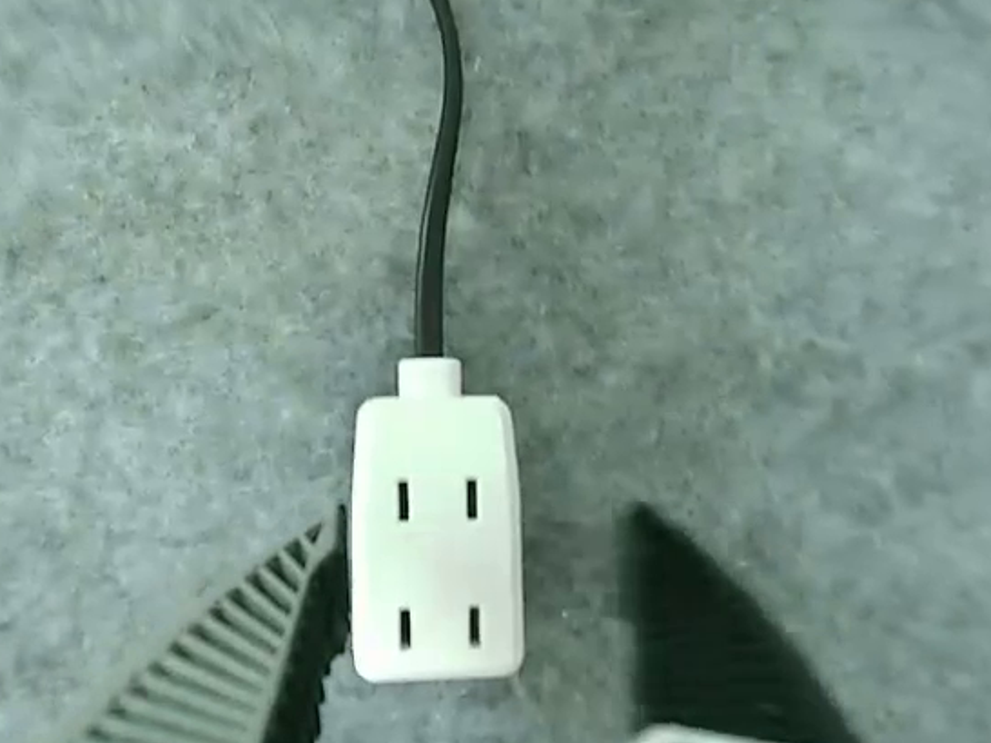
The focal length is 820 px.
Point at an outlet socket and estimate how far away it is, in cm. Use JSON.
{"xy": [438, 538], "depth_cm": 13.9}
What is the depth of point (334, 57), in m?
0.166
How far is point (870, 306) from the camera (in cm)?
16.5
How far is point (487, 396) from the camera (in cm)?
14.8
